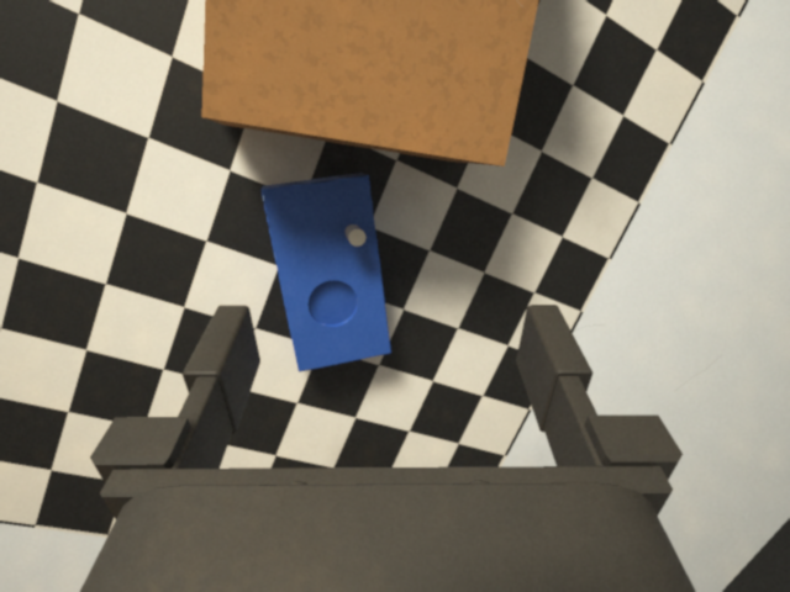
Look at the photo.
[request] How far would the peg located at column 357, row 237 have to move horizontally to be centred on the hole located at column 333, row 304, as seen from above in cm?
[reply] 3.3
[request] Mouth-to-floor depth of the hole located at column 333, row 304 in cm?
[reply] 0.3
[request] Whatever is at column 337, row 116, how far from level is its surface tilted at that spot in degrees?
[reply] 0
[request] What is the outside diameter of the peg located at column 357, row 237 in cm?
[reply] 0.7
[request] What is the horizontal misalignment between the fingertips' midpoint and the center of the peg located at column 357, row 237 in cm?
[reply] 2.1
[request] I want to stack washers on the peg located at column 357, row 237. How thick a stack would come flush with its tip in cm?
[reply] 1.3
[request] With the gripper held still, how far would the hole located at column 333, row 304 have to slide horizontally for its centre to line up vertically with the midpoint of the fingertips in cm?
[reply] 1.6
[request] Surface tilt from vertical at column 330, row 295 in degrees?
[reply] 90
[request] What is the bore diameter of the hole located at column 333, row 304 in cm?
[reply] 2.2
